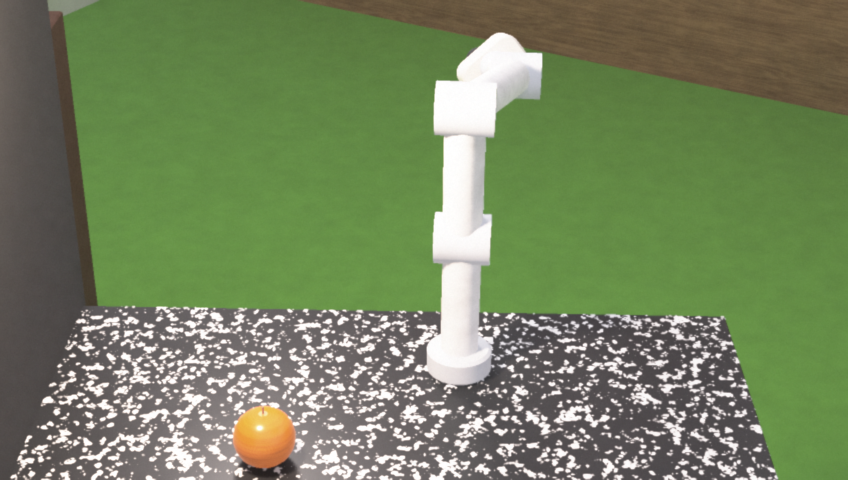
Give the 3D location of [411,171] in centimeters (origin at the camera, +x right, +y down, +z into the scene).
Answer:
(-3.7, -20.4, 413.9)

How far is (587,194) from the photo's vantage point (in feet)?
13.198

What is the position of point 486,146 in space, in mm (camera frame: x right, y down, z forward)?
(193, -289, 4296)

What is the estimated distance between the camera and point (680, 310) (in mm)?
3478

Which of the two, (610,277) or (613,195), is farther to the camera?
(613,195)

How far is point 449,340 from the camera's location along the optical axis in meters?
1.806

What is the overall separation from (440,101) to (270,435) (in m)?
0.437

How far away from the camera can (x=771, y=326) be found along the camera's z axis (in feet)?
11.215

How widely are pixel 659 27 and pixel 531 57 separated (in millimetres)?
2911

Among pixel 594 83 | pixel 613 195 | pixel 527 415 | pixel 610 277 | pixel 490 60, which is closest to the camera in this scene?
pixel 527 415

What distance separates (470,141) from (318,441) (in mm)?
414

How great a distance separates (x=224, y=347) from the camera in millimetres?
1889

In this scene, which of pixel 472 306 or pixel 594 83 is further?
pixel 594 83

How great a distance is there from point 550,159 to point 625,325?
7.555 ft

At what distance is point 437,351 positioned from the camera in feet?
5.986

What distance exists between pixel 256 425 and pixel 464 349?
315 mm

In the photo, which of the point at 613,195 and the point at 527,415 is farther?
the point at 613,195

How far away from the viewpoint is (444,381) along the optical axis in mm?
1816

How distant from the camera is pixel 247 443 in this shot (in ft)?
5.342

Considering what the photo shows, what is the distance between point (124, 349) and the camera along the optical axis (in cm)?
188.2

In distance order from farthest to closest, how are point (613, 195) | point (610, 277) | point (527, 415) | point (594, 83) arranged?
point (594, 83)
point (613, 195)
point (610, 277)
point (527, 415)

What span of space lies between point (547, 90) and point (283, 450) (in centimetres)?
319.2

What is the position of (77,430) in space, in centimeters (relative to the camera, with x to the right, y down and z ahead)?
(-43.0, 23.6, 172.5)
